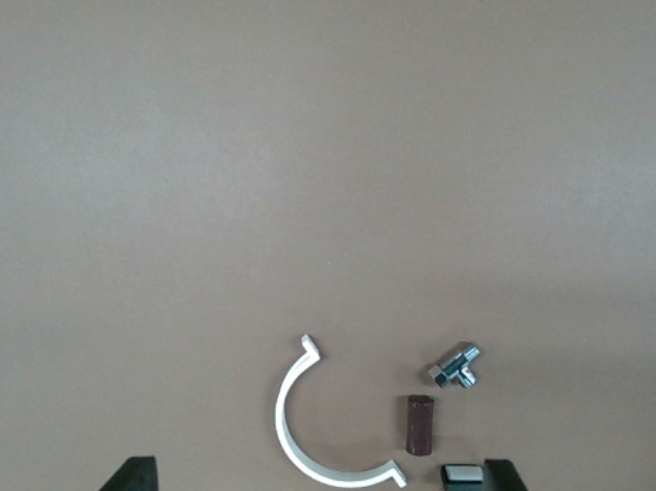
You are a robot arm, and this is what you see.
| point <609, 297> distance from viewpoint | 598mm. |
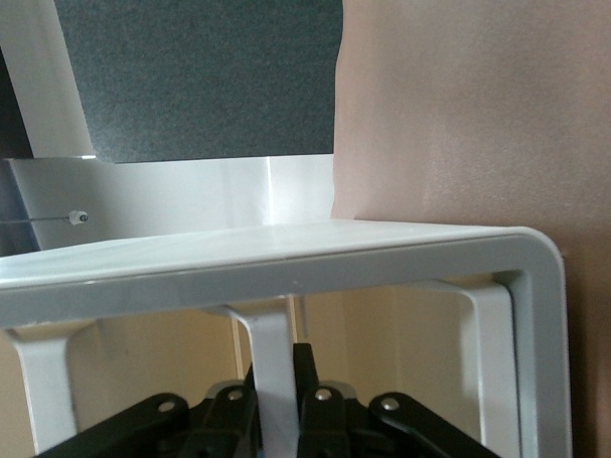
| point <141, 359> distance from viewpoint | 165mm. |
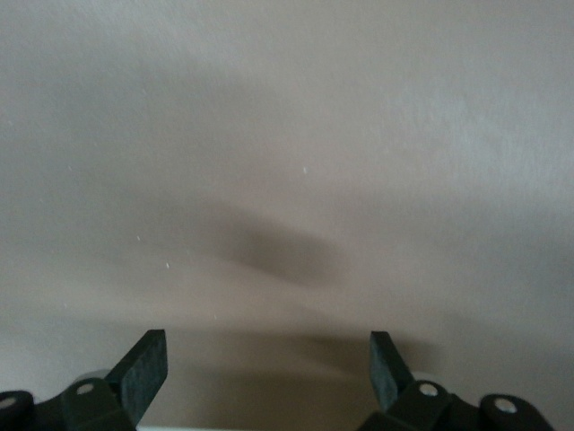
| point <56, 257> distance from viewpoint | 232mm. |
